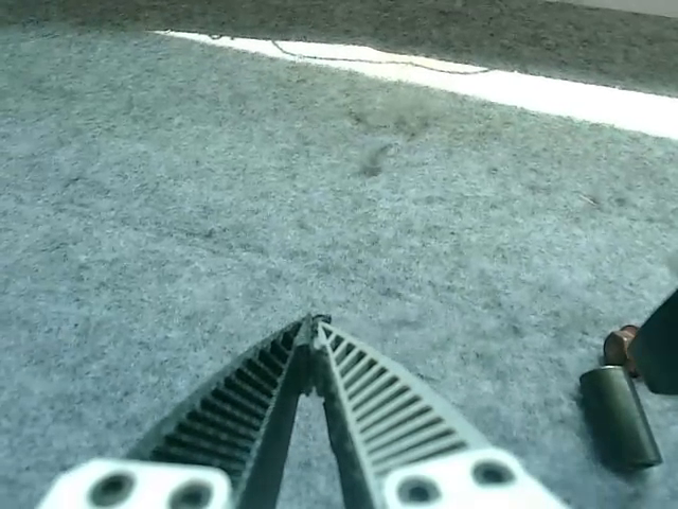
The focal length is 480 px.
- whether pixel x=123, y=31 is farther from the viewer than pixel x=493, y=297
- yes
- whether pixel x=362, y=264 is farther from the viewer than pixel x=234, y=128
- no
